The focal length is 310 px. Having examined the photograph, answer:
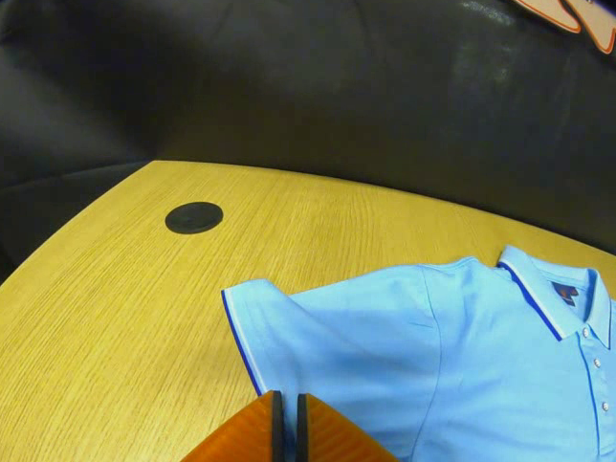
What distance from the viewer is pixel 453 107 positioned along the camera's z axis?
281 millimetres

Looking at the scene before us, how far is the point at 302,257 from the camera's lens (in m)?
0.252

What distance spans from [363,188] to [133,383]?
1.075 ft

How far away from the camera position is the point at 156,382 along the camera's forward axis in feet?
0.464

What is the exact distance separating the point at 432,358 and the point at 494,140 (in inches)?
11.06

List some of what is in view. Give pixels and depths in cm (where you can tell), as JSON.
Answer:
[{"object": "black round cable cap", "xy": [193, 217]}, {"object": "light blue polo shirt", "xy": [506, 377], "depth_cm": 15.5}, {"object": "wooden table", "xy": [94, 327], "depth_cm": 16.6}]

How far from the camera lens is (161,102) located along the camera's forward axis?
0.319 metres

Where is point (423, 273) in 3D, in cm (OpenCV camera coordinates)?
(9.6, 3.7, 23.9)

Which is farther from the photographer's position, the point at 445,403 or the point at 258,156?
the point at 258,156

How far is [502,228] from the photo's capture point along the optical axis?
33.5 cm

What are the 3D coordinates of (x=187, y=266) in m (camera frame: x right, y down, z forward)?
(-0.095, 0.030, 0.228)

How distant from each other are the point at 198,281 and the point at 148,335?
0.198 feet

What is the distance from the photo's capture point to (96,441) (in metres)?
0.098

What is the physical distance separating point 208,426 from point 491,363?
0.187m

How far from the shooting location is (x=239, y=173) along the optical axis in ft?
1.242

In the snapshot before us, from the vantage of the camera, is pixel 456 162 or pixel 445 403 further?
pixel 456 162

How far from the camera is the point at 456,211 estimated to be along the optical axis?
35.5 cm

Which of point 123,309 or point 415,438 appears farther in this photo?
point 123,309
